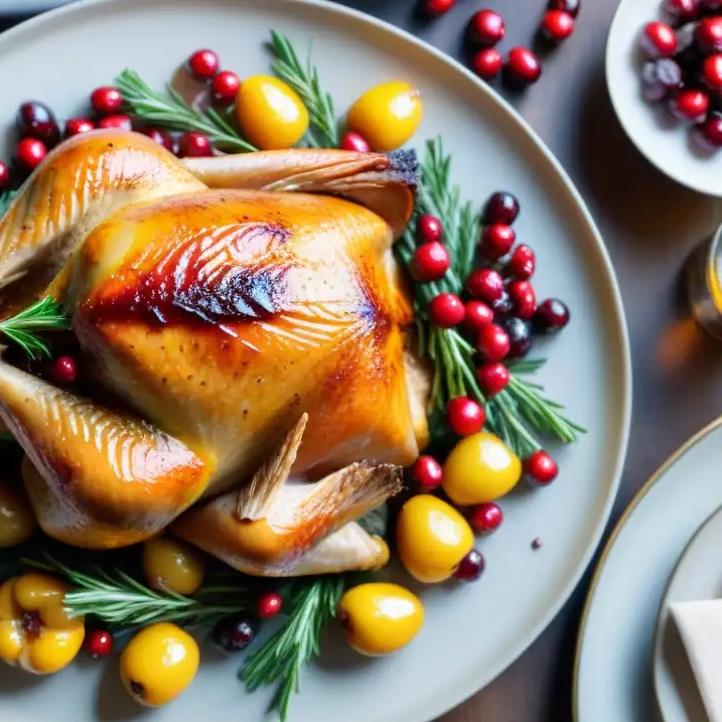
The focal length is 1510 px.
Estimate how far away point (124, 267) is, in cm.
59.8
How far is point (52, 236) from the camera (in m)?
0.622
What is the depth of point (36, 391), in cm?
60.9
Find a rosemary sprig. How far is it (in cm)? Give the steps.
Position in the image: (139, 597)
Edge pixels: (24, 562), (243, 609)
Size in pixels = √((243 - 24)² + (609 - 562)²) = 224 px
Actual size ≈ 10.1 cm
Distance from the camera = focal length × actual size / size in pixels = 1510 × 10.1 / 224 = 68.1 cm
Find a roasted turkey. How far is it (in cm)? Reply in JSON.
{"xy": [200, 345], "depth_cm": 59.9}
